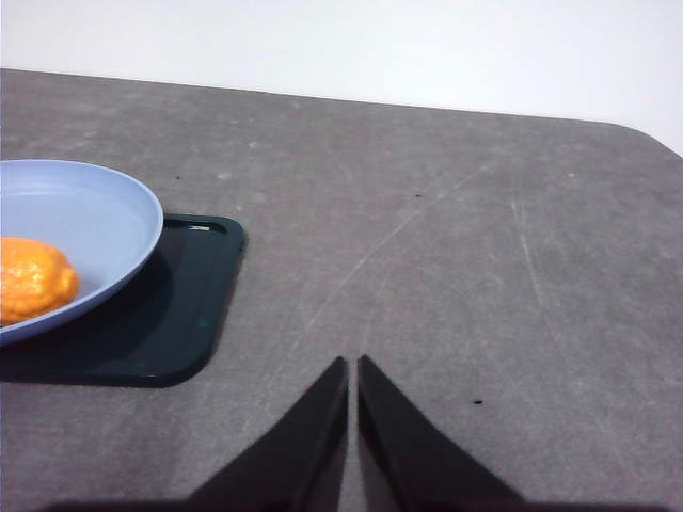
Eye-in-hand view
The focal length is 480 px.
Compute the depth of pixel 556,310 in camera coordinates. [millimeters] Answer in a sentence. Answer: Pixel 556,310 lies at roughly 334mm from the camera.
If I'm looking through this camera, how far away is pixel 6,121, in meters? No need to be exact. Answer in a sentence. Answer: The camera sees pixel 6,121 at a depth of 0.51m.
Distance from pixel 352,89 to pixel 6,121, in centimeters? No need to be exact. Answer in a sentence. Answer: In the real scene, pixel 6,121 and pixel 352,89 are separated by 42cm, point to point.
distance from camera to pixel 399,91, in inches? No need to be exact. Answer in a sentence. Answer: In this image, the depth of pixel 399,91 is roughly 27in.
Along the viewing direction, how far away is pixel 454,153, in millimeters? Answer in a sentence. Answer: The range from the camera to pixel 454,153 is 562mm.
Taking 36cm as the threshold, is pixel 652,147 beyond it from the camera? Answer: Yes
